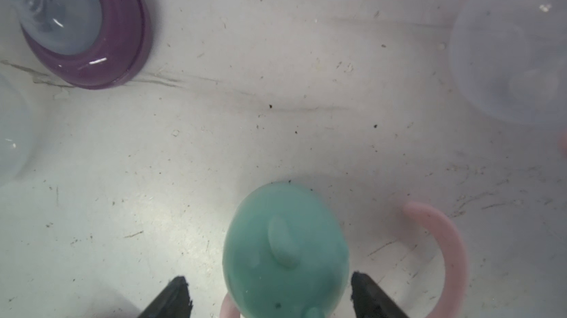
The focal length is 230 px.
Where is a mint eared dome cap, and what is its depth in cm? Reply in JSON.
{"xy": [285, 258], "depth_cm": 9.2}
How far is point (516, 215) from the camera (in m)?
0.14
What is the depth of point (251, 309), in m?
0.10
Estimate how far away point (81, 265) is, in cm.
15.1
